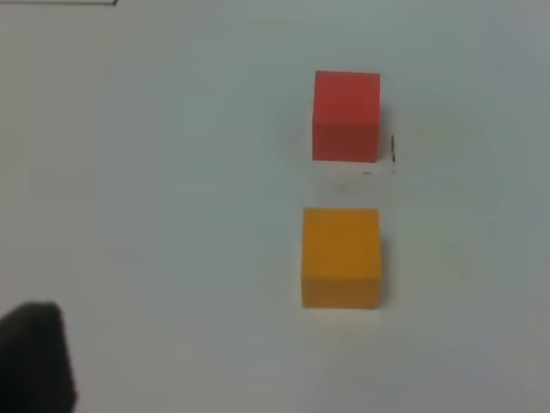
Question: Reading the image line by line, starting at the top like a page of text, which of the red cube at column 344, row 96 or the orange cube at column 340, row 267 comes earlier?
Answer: The red cube

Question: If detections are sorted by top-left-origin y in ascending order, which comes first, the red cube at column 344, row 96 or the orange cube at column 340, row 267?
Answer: The red cube

